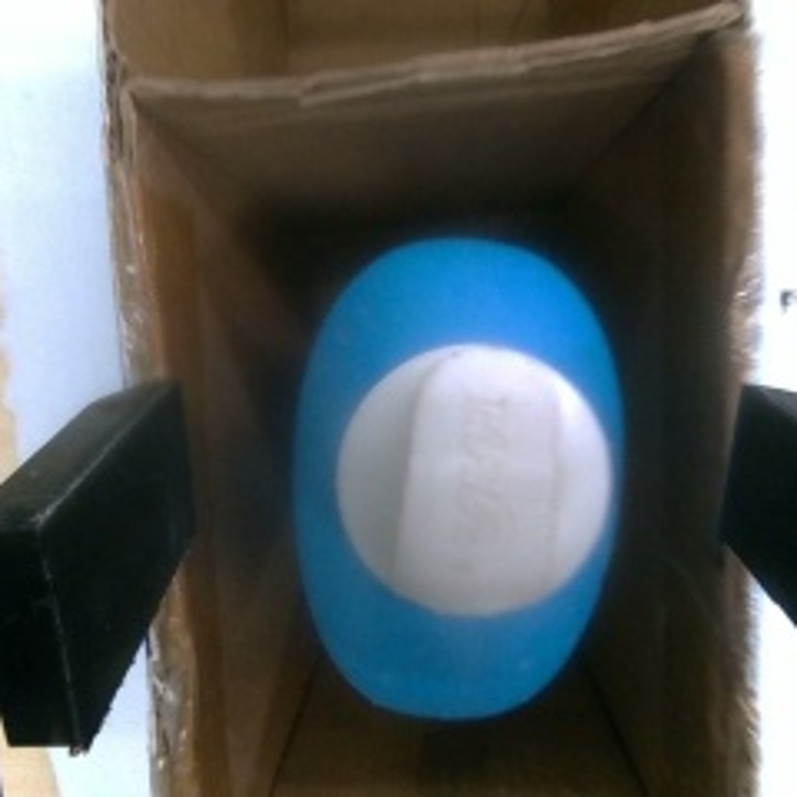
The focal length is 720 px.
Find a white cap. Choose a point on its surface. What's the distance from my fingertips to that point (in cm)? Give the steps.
Where the fingertips would meet: at (447, 446), depth ~ 11.4 cm
White cap: at (463, 483), depth ~ 8.3 cm
Ahead = object depth - fingertip depth = 8.3 - 11.4 = -3.1 cm
Right of the fingertips ~ -0.1 cm
Down from the fingertips ~ 0.2 cm
Distance = sqrt(ahead**2 + right**2 + down**2) = sqrt((-3.1)**2 + (-0.1)**2 + 0.2**2) = 3.1 cm
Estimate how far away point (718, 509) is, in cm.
10.0
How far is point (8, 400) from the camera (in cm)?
29.8
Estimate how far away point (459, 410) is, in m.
0.082
